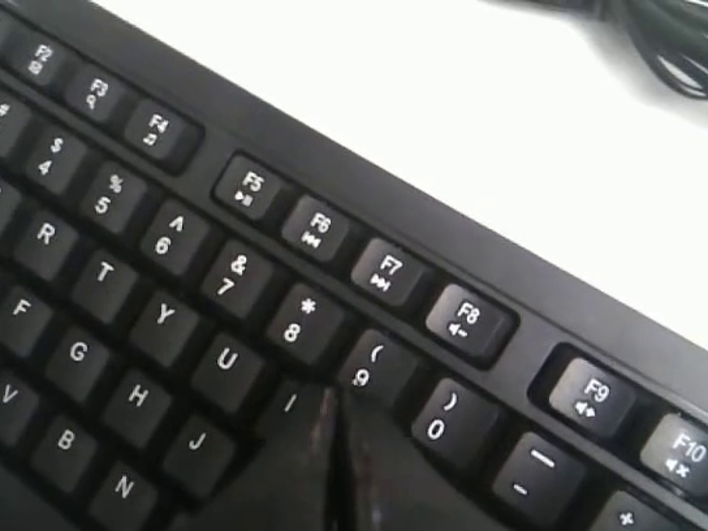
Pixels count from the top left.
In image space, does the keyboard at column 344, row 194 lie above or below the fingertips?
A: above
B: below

A: above

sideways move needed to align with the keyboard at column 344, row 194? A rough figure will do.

2 mm to the right.

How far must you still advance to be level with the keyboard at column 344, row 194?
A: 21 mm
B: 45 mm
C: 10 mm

B: 45 mm

